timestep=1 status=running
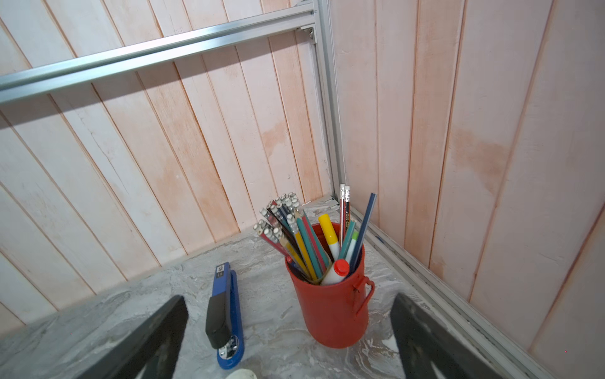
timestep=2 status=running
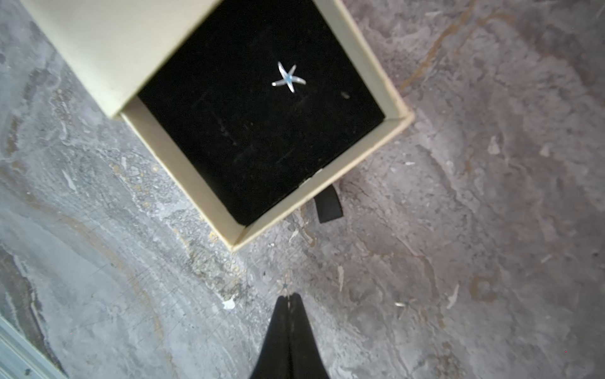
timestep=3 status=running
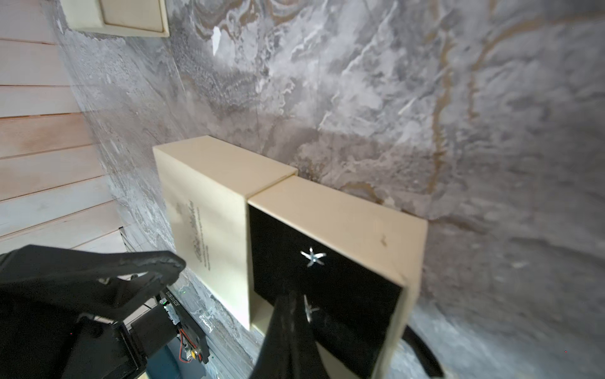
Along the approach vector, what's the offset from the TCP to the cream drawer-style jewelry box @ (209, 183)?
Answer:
2.1 centimetres
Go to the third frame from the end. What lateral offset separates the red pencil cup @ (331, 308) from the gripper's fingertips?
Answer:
right 4.2 centimetres
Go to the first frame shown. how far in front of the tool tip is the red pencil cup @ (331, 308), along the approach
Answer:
8.4 centimetres
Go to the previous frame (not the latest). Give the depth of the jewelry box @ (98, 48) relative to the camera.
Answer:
6.6 centimetres
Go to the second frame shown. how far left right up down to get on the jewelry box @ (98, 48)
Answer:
left 6.1 centimetres / up 9.4 centimetres
